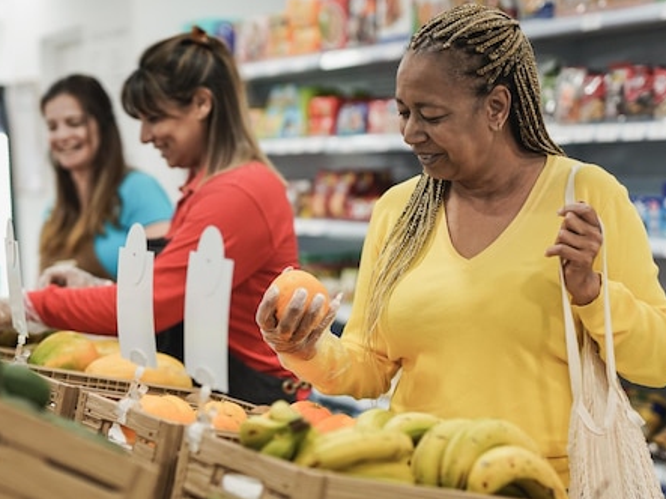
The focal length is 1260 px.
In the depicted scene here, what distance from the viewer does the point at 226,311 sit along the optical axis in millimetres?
1813

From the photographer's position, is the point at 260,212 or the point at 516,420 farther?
the point at 260,212

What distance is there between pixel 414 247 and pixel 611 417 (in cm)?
44

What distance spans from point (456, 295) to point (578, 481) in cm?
34

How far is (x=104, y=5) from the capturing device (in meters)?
7.29

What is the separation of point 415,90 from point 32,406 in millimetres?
796

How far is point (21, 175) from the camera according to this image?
9142mm

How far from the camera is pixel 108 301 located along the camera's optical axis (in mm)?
2829

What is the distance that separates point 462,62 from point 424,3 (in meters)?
3.26

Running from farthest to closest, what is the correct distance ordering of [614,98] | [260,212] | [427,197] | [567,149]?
1. [567,149]
2. [614,98]
3. [260,212]
4. [427,197]

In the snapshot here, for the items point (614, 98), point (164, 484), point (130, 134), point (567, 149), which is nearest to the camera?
point (164, 484)

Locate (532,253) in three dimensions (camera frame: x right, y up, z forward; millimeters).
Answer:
(314, -6, 1974)

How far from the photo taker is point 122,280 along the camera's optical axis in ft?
6.95

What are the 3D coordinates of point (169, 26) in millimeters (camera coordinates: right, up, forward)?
(-910, 1241, 7018)

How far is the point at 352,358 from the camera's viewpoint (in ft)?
7.11

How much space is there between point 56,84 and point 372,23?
1903 millimetres

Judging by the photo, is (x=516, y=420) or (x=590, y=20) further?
(x=590, y=20)

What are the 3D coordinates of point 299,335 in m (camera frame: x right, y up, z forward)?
(-0.05, -0.13, 1.96)

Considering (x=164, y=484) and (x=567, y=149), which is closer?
(x=164, y=484)

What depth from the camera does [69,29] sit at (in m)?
7.76

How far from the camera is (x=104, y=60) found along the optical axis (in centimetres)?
742

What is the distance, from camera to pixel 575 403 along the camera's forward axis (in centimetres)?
192

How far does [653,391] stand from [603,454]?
302 cm
